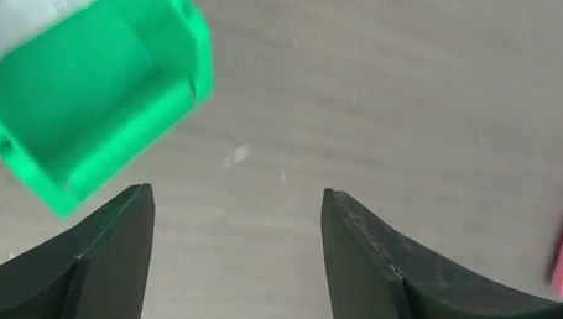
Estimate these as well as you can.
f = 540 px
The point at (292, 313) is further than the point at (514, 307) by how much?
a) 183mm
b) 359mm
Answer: b
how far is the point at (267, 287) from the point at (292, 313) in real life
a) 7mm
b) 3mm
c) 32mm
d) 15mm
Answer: c
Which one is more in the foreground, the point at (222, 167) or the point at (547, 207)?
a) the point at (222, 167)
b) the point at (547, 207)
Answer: a
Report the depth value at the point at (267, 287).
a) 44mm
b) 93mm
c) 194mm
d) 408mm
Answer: d
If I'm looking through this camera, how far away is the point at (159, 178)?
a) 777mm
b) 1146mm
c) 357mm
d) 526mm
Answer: c
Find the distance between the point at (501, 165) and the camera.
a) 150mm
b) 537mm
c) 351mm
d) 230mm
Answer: b
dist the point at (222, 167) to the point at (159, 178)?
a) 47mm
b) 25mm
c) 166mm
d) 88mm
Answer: a
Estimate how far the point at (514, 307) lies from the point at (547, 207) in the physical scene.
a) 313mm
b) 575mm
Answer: b
